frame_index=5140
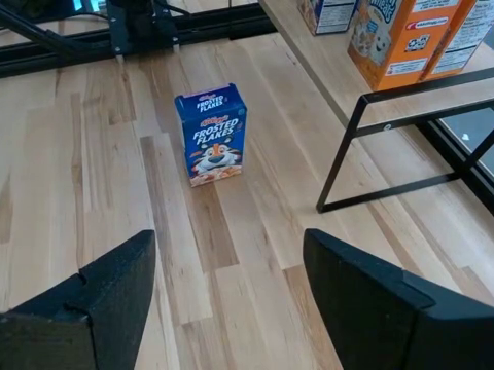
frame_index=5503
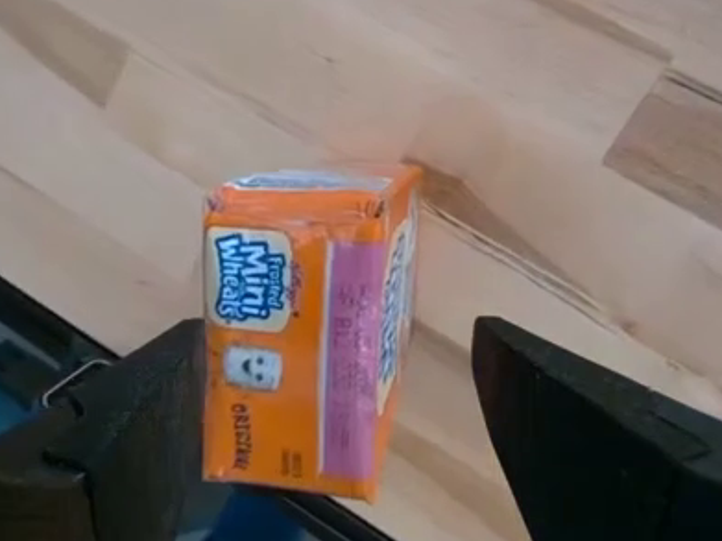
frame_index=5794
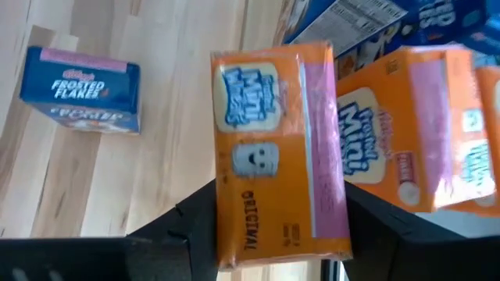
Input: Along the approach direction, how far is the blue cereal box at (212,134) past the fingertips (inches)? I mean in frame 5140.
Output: Estimated 11.2 inches.
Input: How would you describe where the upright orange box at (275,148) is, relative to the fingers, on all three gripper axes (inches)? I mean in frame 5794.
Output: Go 0.2 inches left, 1.0 inches up and 0.9 inches back.
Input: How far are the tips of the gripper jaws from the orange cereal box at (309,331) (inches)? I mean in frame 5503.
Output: Around 0.9 inches, I'd say.
